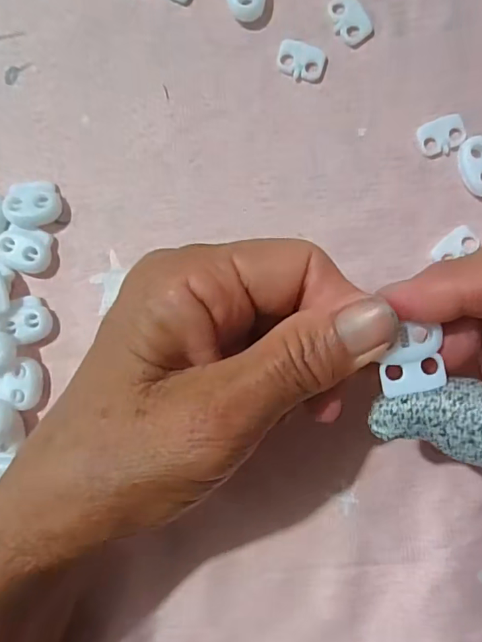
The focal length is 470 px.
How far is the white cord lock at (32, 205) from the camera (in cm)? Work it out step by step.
Edges: (2, 205), (63, 205)
Real span ≈ 2.4 cm
Apparent span = 63 - 2 = 61 px
Depth = focal length * real span / apparent span = 470 * 2.4 / 61 = 18.5 cm
